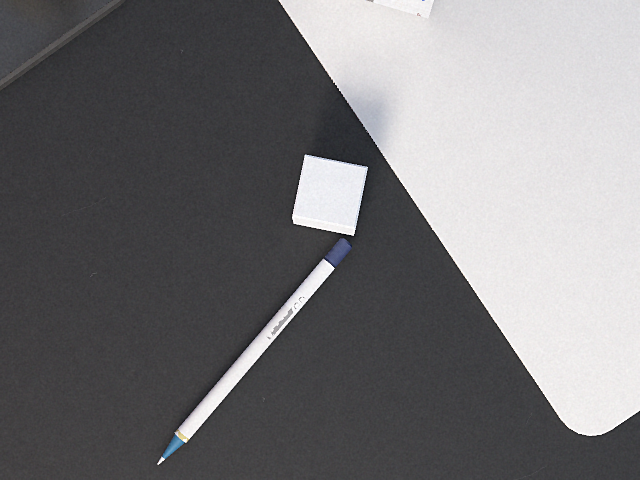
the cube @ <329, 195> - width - 28 mm
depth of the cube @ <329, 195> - 483 mm
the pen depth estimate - 498 mm
